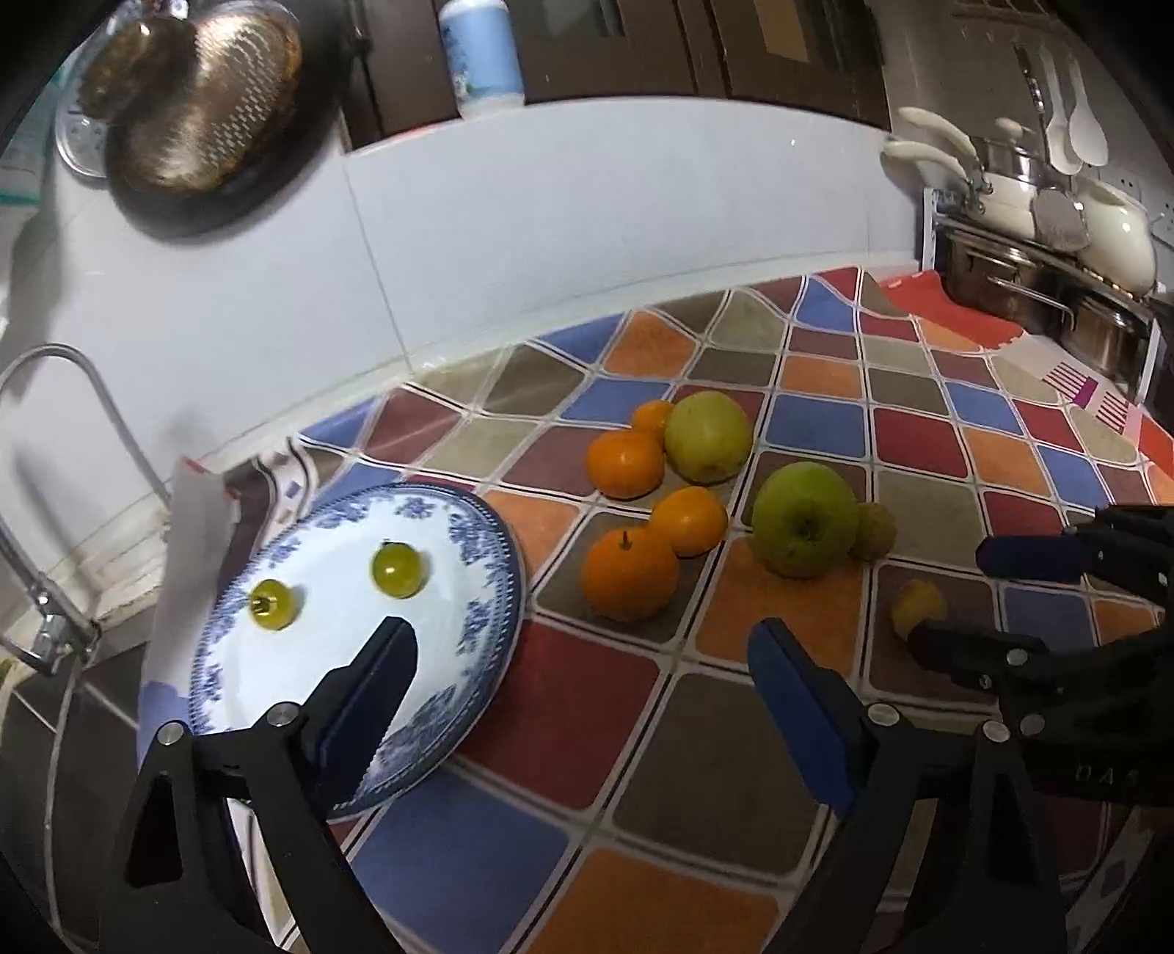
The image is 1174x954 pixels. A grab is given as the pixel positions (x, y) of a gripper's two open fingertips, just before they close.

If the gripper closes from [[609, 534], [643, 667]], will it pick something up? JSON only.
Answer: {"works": true}

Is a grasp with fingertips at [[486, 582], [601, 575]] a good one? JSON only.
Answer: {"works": false, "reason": "finger_hits_object"}

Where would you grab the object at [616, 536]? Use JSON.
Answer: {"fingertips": [[552, 615], [708, 561]]}

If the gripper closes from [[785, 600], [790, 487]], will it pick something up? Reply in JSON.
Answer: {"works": true}

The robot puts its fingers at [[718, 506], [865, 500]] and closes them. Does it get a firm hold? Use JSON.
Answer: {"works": false, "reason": "slips"}

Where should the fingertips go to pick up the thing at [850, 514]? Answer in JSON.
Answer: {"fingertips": [[717, 535], [877, 536]]}

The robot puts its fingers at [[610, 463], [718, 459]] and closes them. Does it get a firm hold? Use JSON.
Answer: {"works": false, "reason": "too_narrow"}

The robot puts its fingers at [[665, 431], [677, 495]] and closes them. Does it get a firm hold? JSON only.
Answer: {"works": true}

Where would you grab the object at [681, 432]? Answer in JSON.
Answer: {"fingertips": [[660, 432], [669, 497]]}

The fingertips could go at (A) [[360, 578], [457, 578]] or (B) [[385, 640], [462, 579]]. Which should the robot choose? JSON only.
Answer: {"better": "A", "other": "misses"}

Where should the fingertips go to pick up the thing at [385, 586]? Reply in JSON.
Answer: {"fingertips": [[367, 608], [442, 556]]}

